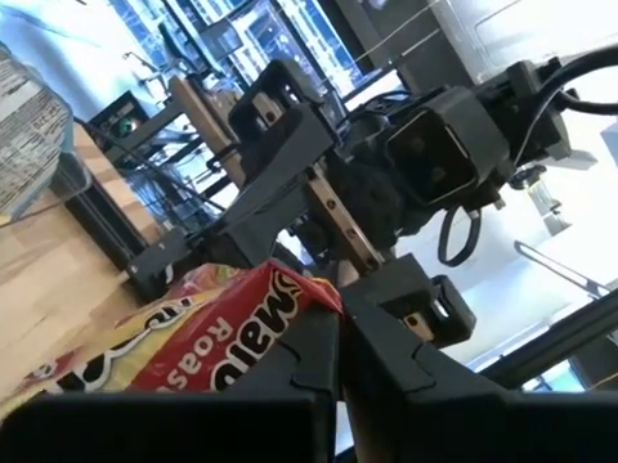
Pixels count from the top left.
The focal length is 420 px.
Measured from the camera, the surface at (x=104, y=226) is fifty-two centimetres away.
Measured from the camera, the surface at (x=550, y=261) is three hundred ninety-seven centimetres away.
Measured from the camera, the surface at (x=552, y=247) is four hundred eleven centimetres away.
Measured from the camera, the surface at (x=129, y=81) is four hundred eight centimetres away.
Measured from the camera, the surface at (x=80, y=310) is forty-two centimetres away.
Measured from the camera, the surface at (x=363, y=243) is twenty-three centimetres away.
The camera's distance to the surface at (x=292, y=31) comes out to four hundred twenty-seven centimetres.
